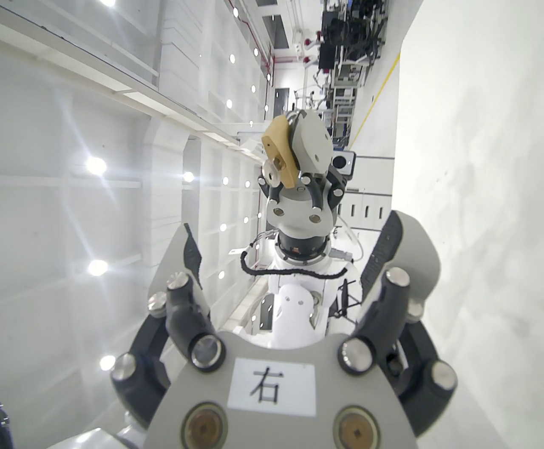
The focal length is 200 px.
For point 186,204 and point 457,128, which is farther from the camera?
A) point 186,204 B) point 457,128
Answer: A
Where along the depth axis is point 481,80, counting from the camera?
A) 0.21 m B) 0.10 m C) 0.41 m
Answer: A
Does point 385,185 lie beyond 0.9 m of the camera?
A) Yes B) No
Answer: A
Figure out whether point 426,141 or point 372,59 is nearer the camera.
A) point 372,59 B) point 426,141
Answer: B
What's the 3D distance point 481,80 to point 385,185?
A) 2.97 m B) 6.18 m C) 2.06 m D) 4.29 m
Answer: C
